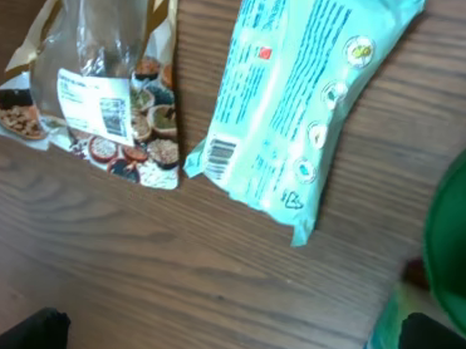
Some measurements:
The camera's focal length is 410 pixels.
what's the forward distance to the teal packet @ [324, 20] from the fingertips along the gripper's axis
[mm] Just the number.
108

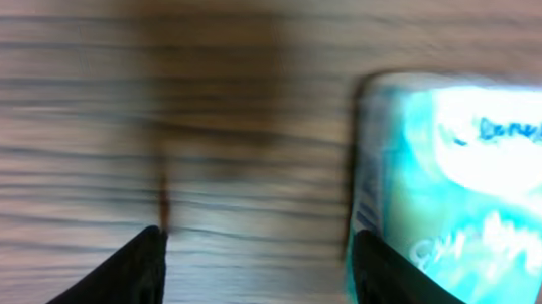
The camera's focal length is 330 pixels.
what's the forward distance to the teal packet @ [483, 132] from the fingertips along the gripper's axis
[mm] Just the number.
13

